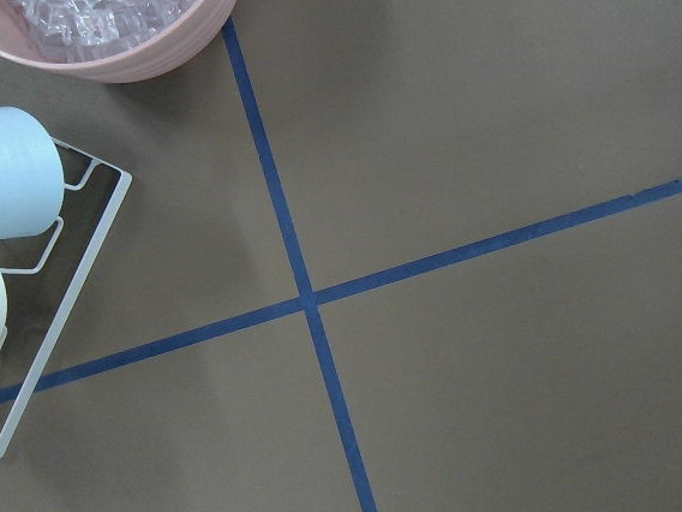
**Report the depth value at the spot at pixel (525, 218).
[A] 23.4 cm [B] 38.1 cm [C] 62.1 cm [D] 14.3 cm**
[B] 38.1 cm

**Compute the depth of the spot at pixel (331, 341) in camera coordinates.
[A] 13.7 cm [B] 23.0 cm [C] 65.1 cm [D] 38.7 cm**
[D] 38.7 cm

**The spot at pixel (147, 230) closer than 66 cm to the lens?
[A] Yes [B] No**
[A] Yes

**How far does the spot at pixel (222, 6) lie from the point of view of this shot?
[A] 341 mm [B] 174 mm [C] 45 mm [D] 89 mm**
[A] 341 mm

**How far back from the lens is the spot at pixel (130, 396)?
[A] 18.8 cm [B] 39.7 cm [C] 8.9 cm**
[B] 39.7 cm

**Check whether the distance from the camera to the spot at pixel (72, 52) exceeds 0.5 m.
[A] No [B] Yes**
[A] No

